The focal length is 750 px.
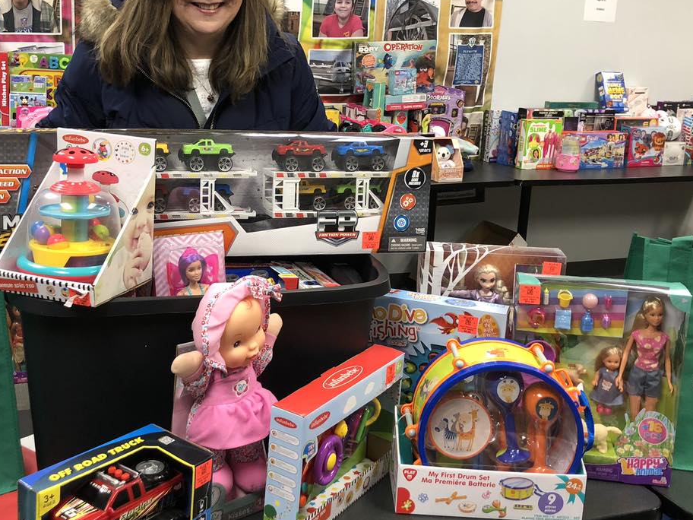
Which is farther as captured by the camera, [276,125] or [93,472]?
[276,125]

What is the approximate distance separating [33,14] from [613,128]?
8.78 feet

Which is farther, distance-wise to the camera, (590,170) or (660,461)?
(590,170)

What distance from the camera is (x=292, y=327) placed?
1038mm

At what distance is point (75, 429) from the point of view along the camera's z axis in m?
0.95

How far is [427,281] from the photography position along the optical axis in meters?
1.38

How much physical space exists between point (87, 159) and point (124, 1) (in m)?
0.82

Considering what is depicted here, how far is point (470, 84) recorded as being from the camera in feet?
12.2

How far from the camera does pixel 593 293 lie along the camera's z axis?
43.4 inches

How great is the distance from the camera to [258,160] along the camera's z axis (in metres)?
1.15

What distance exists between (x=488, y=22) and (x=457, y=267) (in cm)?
265

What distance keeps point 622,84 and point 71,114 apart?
3.26 meters

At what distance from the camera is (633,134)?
375cm

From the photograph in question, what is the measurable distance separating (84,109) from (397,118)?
6.42ft

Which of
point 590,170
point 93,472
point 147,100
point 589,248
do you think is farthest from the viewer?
point 589,248

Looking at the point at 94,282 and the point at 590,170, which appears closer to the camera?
the point at 94,282

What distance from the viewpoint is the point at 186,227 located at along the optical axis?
1068mm

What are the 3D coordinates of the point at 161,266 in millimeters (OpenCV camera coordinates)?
(-261, 9, 1043)

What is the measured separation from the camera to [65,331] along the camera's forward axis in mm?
901

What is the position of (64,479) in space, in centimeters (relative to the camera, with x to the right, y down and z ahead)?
(-30, 23, 79)

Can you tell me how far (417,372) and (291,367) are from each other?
24 cm

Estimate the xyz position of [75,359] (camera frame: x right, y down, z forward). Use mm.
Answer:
(-338, 125, 918)

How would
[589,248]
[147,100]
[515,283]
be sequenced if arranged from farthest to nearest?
[589,248], [147,100], [515,283]
